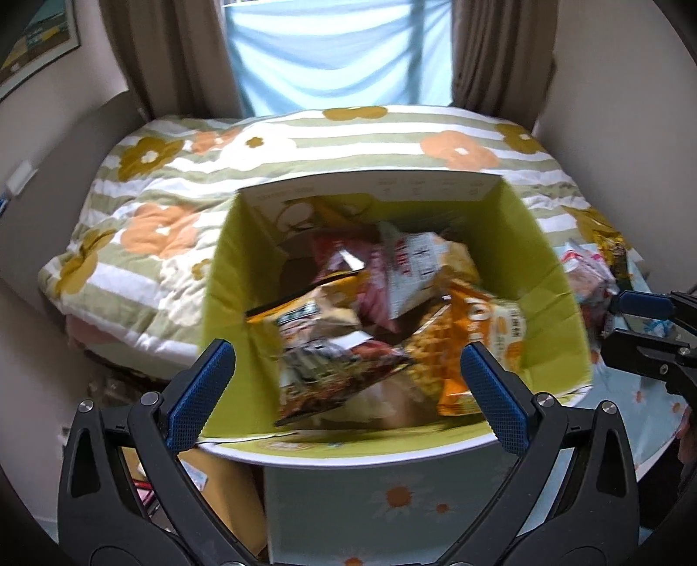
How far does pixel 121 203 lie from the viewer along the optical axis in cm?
65.4

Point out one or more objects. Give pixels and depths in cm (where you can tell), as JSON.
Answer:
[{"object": "striped floral quilt", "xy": [174, 196], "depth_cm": 70.1}, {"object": "brown carton", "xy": [218, 501]}, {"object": "yellow-green cardboard box", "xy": [227, 279], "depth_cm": 22.4}]

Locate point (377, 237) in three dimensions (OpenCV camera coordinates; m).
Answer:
(0.033, -0.031, 0.294)

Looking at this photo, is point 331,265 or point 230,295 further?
point 331,265

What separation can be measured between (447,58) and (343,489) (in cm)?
159.7

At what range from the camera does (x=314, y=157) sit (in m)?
0.81

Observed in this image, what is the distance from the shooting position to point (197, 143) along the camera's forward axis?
88.8 centimetres

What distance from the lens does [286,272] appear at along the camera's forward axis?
0.34 m

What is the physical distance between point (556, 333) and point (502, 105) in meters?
1.38

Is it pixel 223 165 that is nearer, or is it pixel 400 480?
pixel 400 480

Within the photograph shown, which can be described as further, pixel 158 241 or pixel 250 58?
pixel 250 58

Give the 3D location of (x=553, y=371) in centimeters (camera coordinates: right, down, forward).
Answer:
(18.9, 9.8, 17.8)

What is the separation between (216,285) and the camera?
0.21 metres

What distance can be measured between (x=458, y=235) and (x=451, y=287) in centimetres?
11.9

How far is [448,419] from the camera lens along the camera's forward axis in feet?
0.73

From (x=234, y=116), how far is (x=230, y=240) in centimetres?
129.3

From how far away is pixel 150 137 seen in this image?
82.5 cm

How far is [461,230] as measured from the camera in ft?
1.04
